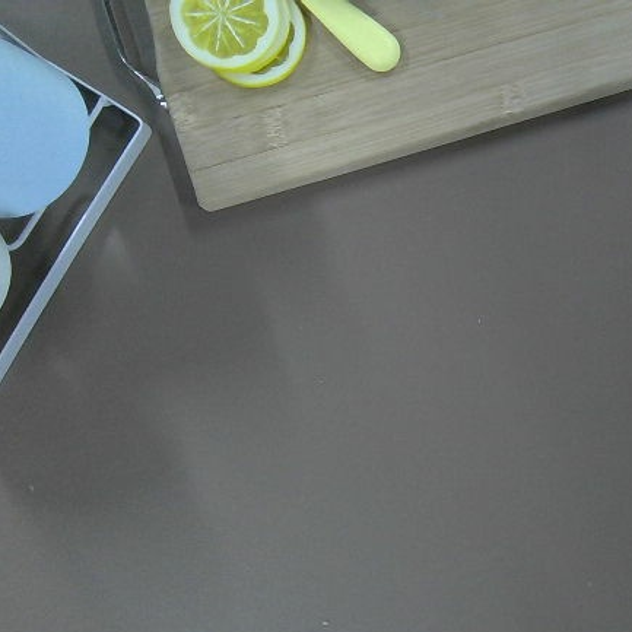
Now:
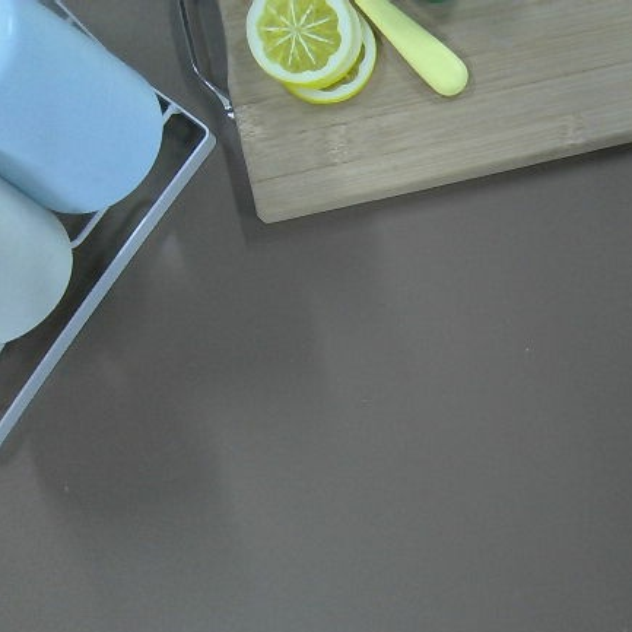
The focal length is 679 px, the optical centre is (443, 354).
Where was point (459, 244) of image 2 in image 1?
[404, 220]
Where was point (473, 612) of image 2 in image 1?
[442, 578]
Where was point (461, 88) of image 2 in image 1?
[395, 63]
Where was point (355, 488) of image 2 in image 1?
[318, 467]
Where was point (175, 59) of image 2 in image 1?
[103, 48]
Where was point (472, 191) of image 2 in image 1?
[413, 167]
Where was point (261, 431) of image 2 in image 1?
[221, 418]
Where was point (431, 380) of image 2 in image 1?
[385, 357]
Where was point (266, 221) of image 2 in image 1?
[208, 209]
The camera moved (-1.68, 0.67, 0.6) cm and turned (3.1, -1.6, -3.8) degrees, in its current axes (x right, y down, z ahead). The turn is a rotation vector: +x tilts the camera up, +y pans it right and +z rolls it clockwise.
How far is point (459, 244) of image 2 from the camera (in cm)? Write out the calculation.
Same point in image 1: (404, 220)
Lens distortion: small
Corrected for the turn = (404, 220) rotated by (-3.1, 1.6, 3.8) degrees = (431, 256)
Parallax in x = 431 - 459 = -28 px
Pixels from centre = 431 - 443 = -12 px
Depth = (focal length × move right - pixels from centre × move ahead) / parallax = (679 × (-1.68) - (-12) × 0.6) / (-28) = (-1140.72 - (-7.2)) / (-28) = -1133.52 / (-28) = 40.5 cm
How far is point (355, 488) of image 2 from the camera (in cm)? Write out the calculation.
Same point in image 1: (318, 467)
Lens distortion: small
Corrected for the turn = (318, 467) rotated by (-3.1, 1.6, 3.8) degrees = (328, 496)
Parallax in x = 328 - 355 = -27 px
Pixels from centre = 328 - 443 = -115 px
Depth = (focal length × move right - pixels from centre × move ahead) / parallax = (679 × (-1.68) - (-115) × 0.6) / (-27) = (-1140.72 - (-69)) / (-27) = -1071.72 / (-27) = 39.7 cm
